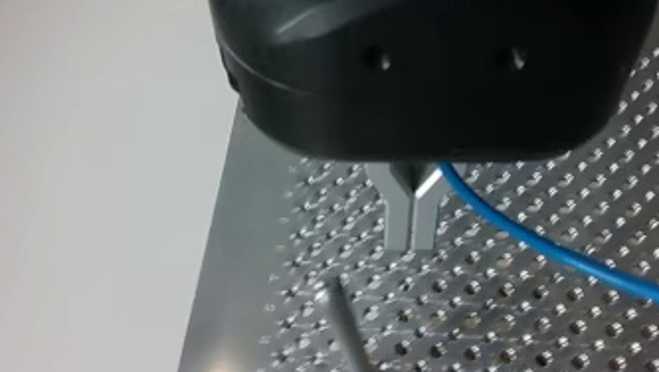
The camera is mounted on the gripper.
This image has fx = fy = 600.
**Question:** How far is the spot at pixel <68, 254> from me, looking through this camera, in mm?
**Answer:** 414 millimetres.

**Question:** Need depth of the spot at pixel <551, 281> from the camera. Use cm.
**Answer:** 35.8 centimetres.

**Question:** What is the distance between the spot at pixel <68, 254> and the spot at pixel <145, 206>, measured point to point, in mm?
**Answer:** 58 millimetres.

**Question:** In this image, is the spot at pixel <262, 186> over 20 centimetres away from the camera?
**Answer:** Yes.

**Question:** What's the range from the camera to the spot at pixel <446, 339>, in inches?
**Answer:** 13.7 inches.

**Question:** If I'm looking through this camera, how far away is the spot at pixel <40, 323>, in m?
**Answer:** 0.392 metres.

